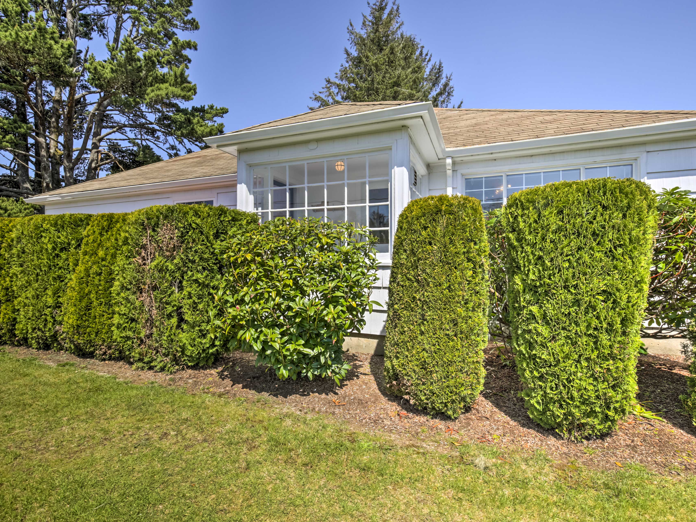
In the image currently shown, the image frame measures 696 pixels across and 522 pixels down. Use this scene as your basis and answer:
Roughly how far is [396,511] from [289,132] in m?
4.87

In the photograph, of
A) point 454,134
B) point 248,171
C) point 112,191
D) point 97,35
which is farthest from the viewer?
point 97,35

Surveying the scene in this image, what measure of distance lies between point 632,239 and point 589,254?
30 cm

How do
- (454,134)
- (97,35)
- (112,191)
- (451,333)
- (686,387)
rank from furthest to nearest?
(97,35)
(112,191)
(454,134)
(686,387)
(451,333)

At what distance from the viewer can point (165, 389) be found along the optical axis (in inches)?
156

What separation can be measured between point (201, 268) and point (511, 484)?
3.68 meters

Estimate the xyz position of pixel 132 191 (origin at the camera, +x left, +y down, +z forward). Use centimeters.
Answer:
(551, -179, 905)

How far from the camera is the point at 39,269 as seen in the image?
5.34m

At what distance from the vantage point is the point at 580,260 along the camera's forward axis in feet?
9.30

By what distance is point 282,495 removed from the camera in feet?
7.33

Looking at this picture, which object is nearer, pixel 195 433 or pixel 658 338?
pixel 195 433

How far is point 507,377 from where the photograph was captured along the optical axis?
413 cm

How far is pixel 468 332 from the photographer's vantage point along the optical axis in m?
3.12

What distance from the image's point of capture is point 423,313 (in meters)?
3.26

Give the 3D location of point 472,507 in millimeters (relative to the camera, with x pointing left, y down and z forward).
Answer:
(-728, 1453, 2164)

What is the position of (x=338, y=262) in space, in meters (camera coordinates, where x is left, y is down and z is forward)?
(0.10, 0.02, 3.63)

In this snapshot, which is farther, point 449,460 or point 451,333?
point 451,333

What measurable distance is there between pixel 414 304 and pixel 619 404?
1.69m

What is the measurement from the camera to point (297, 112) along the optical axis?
28.3m

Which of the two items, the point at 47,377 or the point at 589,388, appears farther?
the point at 47,377

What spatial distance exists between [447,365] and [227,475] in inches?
74.6

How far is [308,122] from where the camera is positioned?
206 inches

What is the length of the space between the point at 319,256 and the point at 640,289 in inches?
103
